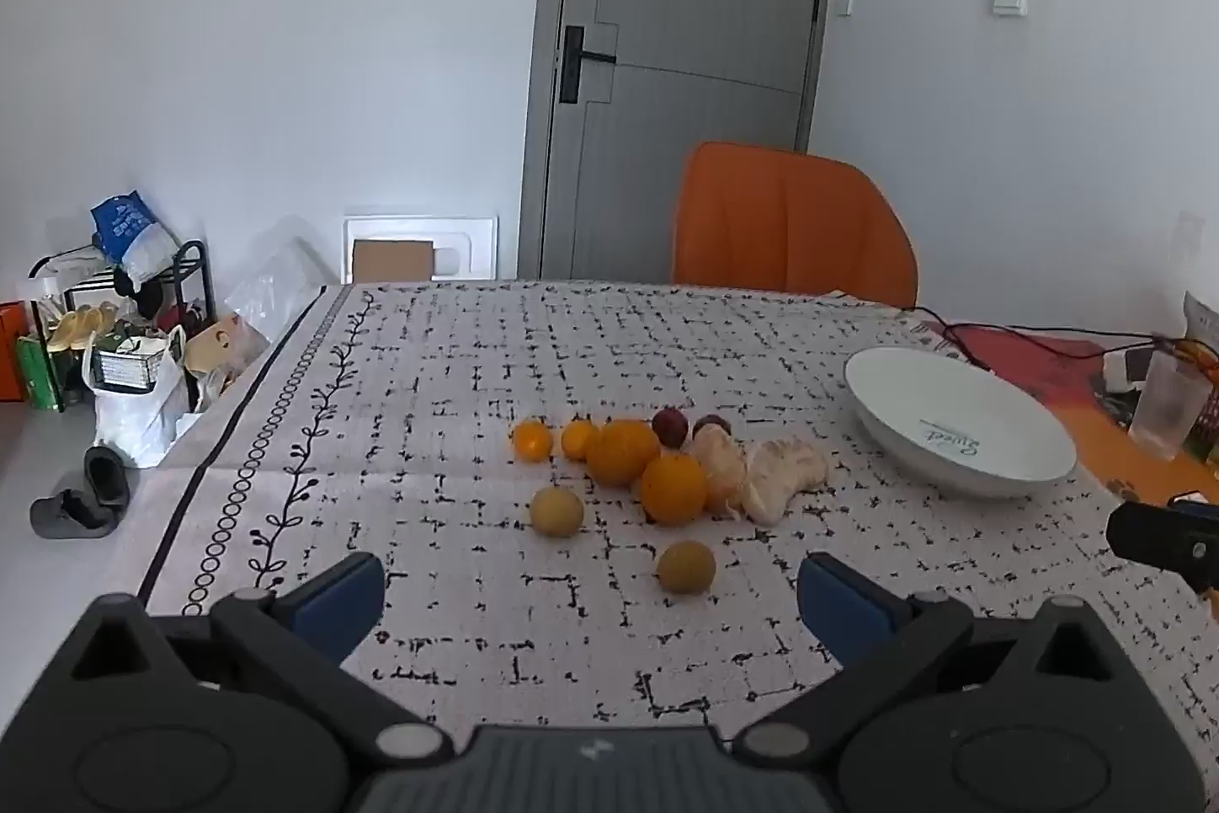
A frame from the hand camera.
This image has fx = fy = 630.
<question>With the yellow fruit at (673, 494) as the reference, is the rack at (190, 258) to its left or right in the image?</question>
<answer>Left</answer>
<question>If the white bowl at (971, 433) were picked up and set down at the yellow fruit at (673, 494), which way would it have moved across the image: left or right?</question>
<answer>Left</answer>
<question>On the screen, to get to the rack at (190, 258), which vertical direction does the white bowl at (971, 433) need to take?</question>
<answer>Up</answer>
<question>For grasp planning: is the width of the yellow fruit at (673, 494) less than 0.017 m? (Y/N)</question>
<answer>N</answer>
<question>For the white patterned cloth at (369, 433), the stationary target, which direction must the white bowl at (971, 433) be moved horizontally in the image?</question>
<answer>Left</answer>
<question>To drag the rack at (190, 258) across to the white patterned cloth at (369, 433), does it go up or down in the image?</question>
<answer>Down</answer>
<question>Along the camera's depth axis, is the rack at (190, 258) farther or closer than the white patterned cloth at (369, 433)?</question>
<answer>Farther</answer>
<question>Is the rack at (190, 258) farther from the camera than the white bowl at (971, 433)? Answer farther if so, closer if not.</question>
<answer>Farther</answer>
